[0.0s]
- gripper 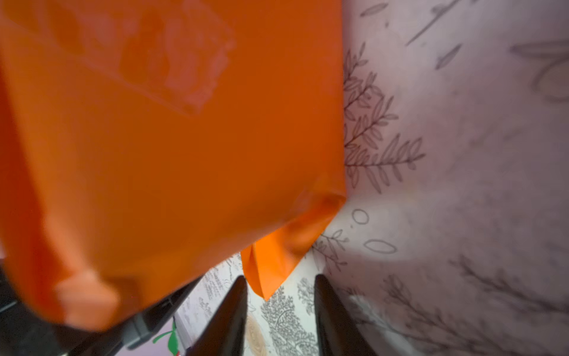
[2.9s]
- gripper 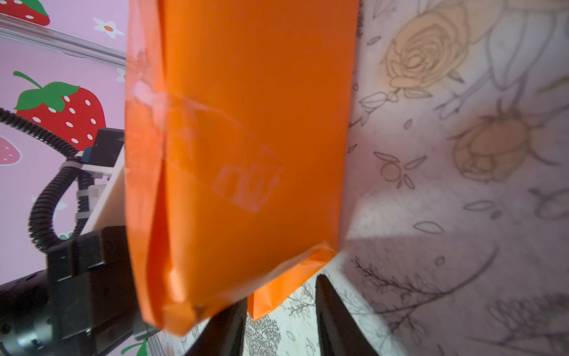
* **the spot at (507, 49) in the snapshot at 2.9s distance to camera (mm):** 60
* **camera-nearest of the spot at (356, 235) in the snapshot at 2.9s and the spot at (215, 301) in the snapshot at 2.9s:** spot at (215, 301) in the snapshot at 2.9s
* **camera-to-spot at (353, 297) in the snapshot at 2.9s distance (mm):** 98
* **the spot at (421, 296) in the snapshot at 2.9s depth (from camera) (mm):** 76
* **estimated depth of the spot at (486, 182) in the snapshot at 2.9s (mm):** 63
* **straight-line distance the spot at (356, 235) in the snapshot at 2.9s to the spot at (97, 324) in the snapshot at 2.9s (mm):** 142
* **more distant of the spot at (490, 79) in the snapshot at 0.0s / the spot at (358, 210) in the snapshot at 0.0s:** spot at (358, 210) in the snapshot at 0.0s
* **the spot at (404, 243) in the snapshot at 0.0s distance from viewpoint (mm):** 65
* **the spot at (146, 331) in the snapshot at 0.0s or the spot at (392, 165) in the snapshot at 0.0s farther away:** spot at (146, 331) in the snapshot at 0.0s
